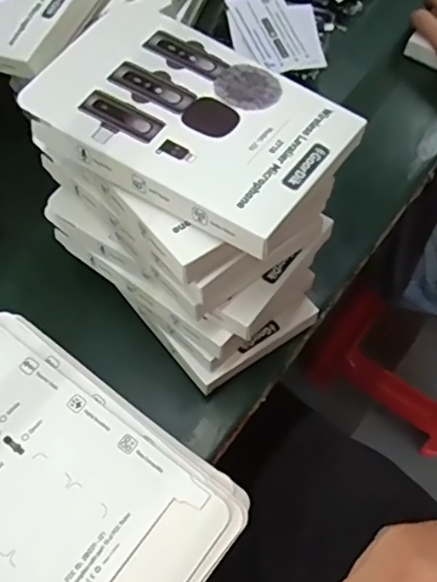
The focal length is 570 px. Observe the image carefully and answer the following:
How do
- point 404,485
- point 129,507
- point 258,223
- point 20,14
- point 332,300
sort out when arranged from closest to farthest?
1. point 258,223
2. point 129,507
3. point 20,14
4. point 332,300
5. point 404,485

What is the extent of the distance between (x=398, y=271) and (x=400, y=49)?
275 millimetres

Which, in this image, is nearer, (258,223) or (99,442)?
(258,223)

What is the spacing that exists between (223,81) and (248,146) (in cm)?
5.0

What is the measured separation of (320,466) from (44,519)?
0.317 metres

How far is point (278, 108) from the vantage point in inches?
12.09

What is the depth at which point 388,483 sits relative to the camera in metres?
0.530

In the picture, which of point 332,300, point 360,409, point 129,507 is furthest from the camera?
point 360,409

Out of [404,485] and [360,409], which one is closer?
[404,485]

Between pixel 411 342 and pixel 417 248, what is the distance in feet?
1.435

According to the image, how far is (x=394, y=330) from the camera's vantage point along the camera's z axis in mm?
1087

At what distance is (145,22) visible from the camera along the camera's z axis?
33.7cm

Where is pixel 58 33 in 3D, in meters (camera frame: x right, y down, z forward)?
(-0.098, -0.157, 0.355)

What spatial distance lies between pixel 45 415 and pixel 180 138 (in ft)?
0.556

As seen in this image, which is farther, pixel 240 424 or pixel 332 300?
pixel 332 300

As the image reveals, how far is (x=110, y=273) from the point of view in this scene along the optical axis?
381 mm

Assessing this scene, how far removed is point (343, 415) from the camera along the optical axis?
114.7 cm

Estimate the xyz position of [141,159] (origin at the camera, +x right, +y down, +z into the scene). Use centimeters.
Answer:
(-3.9, -6.6, 29.0)

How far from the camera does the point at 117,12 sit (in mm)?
343

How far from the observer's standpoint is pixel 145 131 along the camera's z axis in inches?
11.75

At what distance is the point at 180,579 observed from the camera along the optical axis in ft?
0.927

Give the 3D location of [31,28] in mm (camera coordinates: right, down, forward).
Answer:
(-115, -161, 357)

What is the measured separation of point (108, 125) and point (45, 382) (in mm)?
148
